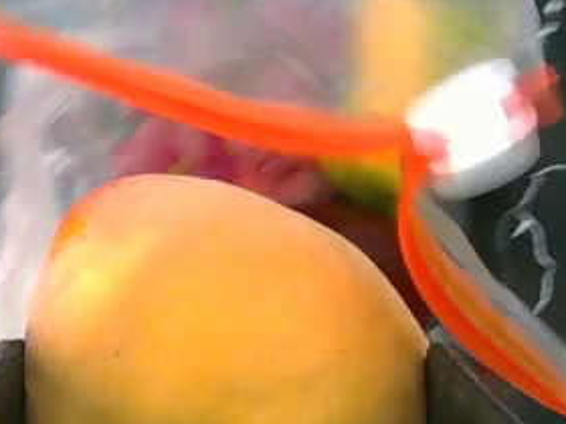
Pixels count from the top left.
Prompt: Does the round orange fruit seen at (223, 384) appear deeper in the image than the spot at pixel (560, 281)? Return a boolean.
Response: false

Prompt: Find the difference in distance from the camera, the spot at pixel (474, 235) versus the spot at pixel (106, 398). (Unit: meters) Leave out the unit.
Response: 0.213

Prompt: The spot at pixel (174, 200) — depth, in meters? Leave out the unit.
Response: 0.142

